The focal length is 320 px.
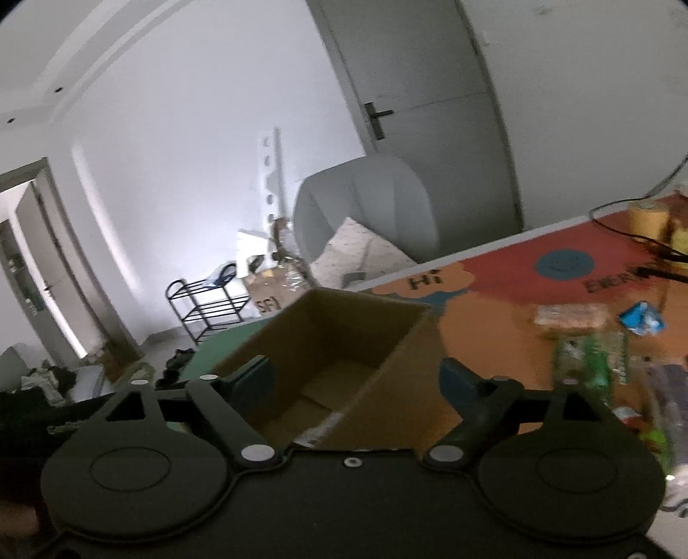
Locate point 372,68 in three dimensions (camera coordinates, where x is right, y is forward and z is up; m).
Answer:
(0.112, 1.544, 1.239)

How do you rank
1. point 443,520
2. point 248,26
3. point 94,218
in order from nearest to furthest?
point 443,520 < point 248,26 < point 94,218

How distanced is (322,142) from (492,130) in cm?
103.6

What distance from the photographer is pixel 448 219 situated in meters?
1.94

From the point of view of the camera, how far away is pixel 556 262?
404mm

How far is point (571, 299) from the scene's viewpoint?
1.075 ft

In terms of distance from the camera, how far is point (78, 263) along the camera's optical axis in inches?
77.65

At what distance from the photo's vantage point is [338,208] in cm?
109.3

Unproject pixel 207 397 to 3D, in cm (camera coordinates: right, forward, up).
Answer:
(-4.0, 7.8, -3.1)

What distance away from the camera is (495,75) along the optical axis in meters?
1.43

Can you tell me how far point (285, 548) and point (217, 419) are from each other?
4.1 centimetres

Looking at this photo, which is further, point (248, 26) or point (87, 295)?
point (87, 295)

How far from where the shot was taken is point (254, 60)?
1.53m

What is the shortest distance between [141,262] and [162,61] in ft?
5.08

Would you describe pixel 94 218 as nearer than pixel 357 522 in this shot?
No

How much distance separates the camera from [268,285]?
6.028 ft

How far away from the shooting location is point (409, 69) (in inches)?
60.47

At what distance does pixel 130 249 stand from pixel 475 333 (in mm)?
2636

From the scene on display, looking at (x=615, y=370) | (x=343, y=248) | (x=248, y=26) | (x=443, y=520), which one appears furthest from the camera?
(x=248, y=26)

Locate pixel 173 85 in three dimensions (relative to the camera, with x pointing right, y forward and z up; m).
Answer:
(-1.189, 1.581, 1.313)

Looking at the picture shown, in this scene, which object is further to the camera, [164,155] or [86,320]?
[86,320]

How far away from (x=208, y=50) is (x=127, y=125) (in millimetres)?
806

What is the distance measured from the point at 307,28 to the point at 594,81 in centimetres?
155.5
